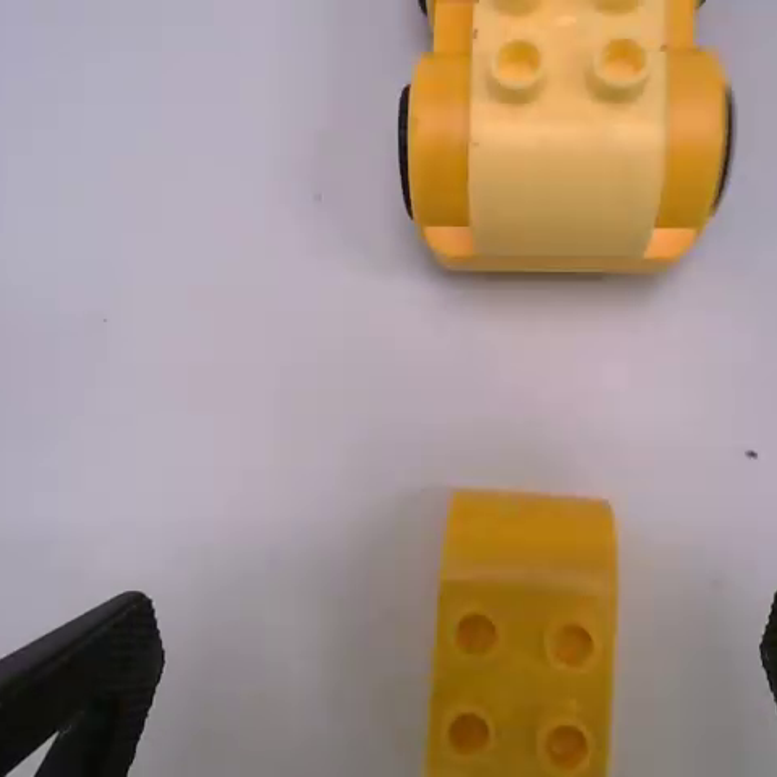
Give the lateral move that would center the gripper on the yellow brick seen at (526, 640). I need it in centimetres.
right: 1.1 cm
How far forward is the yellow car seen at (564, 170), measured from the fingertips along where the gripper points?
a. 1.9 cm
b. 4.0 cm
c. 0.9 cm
b. 4.0 cm
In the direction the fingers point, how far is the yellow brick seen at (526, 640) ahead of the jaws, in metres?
0.007 m
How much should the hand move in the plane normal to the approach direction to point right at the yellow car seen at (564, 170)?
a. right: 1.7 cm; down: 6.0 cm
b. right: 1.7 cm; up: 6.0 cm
b. right: 1.7 cm; up: 6.0 cm
